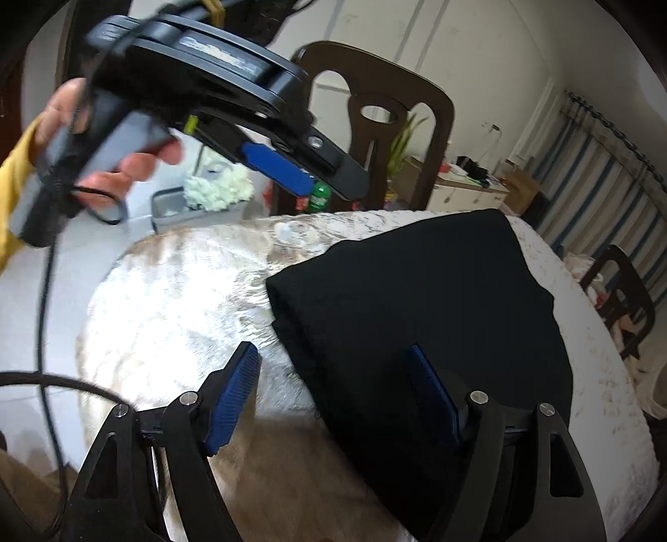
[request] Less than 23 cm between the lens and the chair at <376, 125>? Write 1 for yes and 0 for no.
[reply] 0
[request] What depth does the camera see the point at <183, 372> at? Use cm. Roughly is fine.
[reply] Roughly 10 cm
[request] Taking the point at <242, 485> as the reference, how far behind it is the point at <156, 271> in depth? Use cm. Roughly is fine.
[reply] Roughly 5 cm
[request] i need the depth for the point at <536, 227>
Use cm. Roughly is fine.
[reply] Roughly 290 cm
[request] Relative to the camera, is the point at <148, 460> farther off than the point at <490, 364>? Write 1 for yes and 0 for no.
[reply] 0
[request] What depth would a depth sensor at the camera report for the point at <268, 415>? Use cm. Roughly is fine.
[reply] Roughly 10 cm
